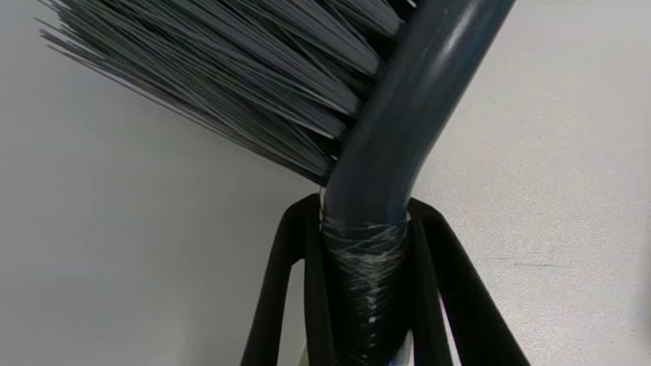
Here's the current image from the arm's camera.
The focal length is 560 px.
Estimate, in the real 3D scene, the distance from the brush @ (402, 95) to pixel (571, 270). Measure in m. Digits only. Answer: 0.089
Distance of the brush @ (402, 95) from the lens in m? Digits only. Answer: 0.099
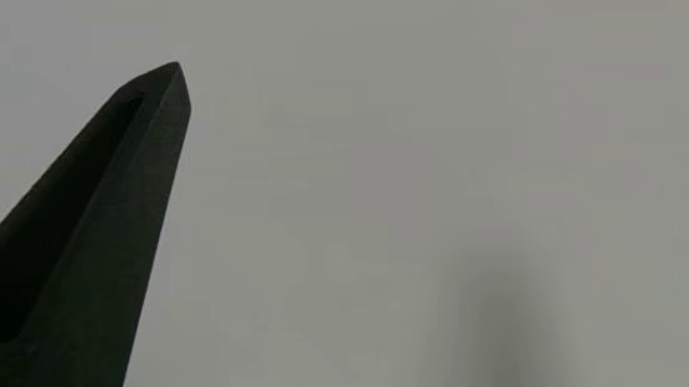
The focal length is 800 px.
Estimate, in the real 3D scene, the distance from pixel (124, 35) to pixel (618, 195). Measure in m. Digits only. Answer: 0.165
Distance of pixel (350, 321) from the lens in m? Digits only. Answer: 0.196
